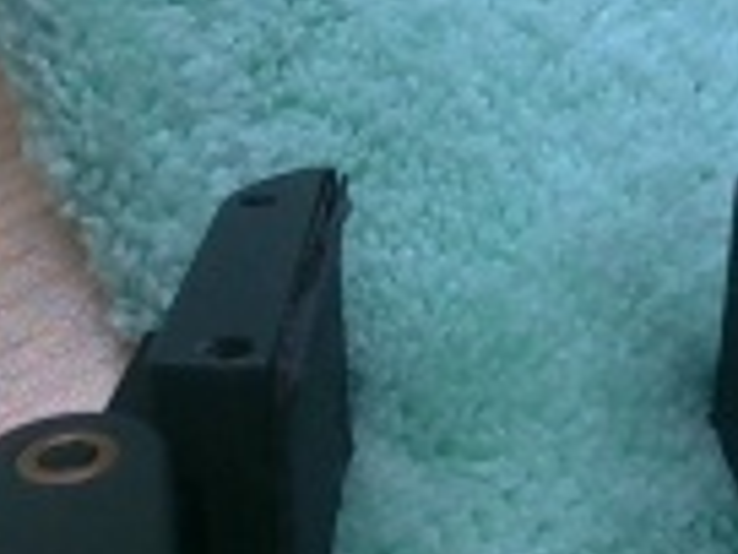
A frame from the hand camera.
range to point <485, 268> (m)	0.10
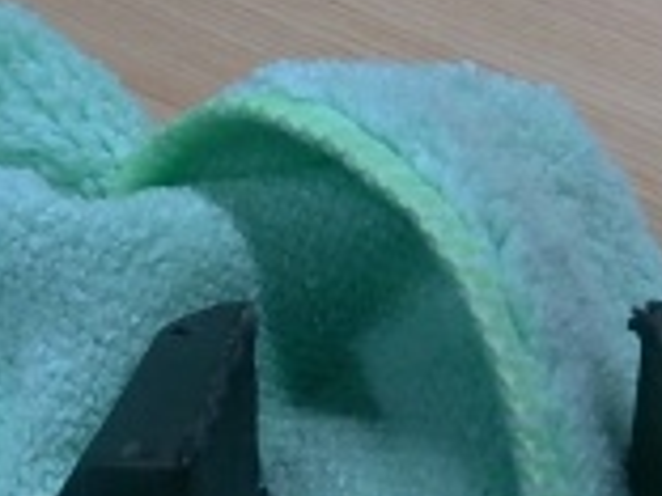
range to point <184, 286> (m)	0.11
